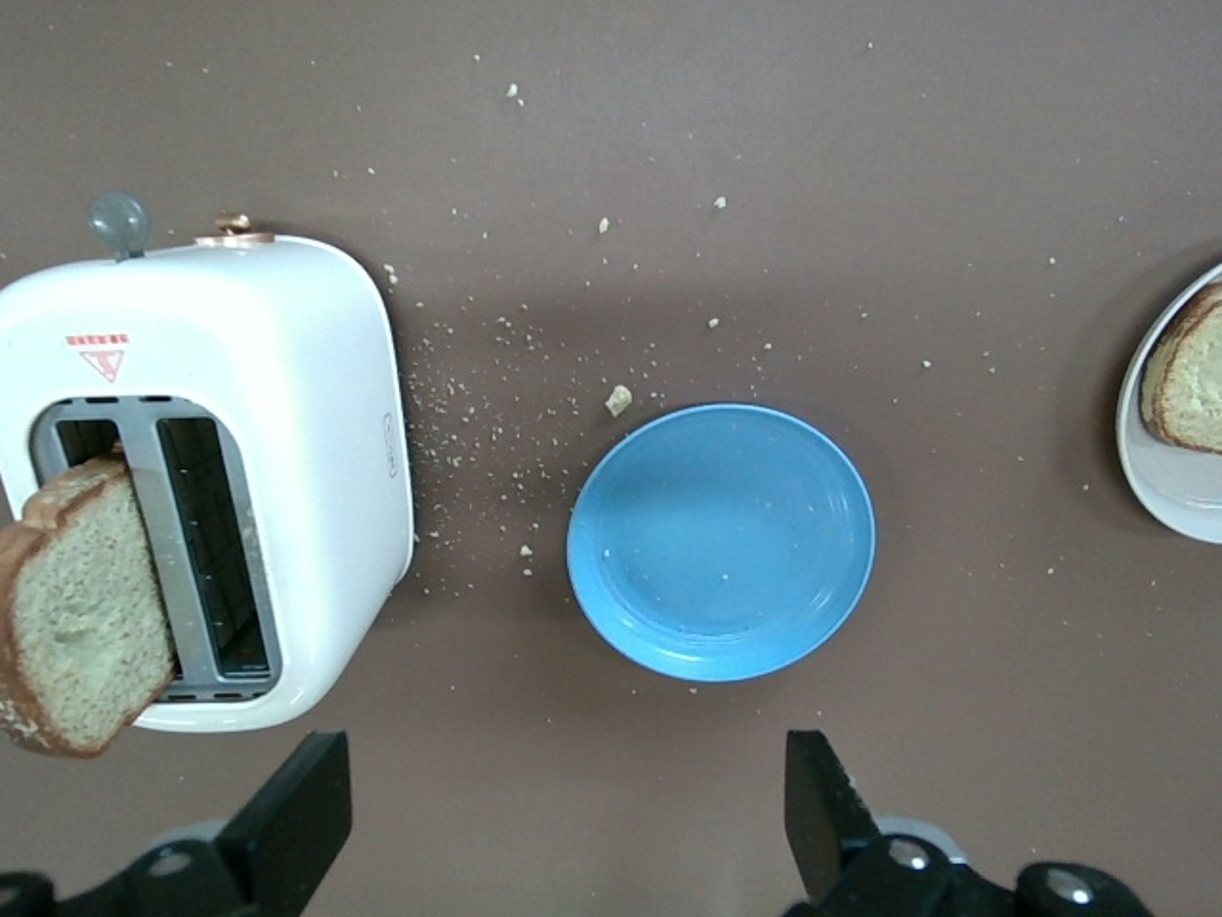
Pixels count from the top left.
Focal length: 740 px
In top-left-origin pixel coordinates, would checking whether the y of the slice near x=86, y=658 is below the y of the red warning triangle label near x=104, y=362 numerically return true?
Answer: no
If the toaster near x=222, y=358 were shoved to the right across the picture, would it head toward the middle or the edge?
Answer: the middle
